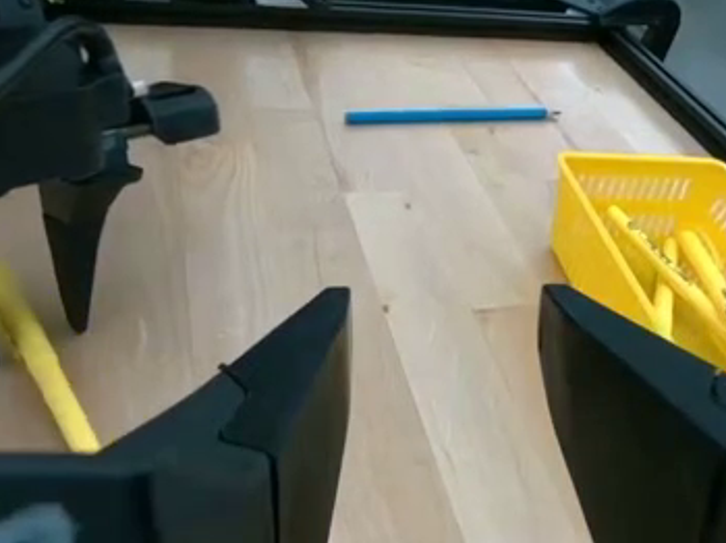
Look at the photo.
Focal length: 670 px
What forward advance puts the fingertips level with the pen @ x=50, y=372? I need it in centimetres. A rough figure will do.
About 13 cm.
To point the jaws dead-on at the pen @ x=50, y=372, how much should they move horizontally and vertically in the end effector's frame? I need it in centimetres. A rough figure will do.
Left 14 cm, down 10 cm.
